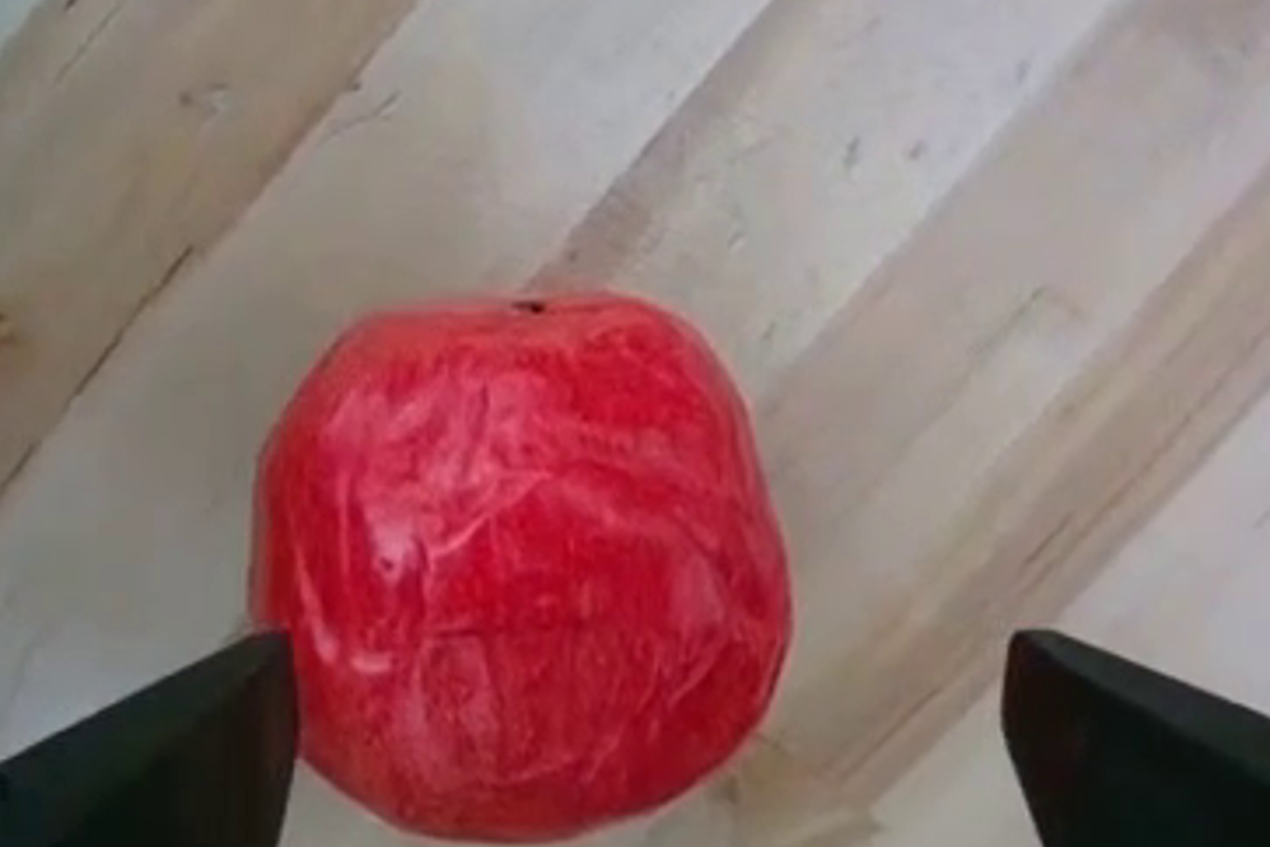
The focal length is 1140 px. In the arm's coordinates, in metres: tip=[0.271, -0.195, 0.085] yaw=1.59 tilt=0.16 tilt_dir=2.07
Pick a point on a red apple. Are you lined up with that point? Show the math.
Red apple: pixel (519, 568)
Where the gripper would land: (613, 581)
Gap right in the image: about -0.011 m
Gap up in the image: about 0.002 m
Image right, in the arm's axes = (cos(yaw), sin(yaw)) = (cos(1.59), sin(1.59)) = (-0.019, 1.000)
Image up, in the arm's axes = (-sin(yaw), cos(yaw)) = (-1.000, -0.019)
Move = gap right * image right + gap up * image up = -0.011 * (-0.019, 1.000) + 0.002 * (-1.000, -0.019) = (-0.002, -0.011) m
Goal = tip + move = (0.271, -0.195) + (-0.002, -0.011) = (0.269, -0.206) m
Distance to move = sqrt((-0.002)^2 + (-0.011)^2) = 0.011 m
Lined up (within 0.02 m)? 0.011 < 0.02, so yes
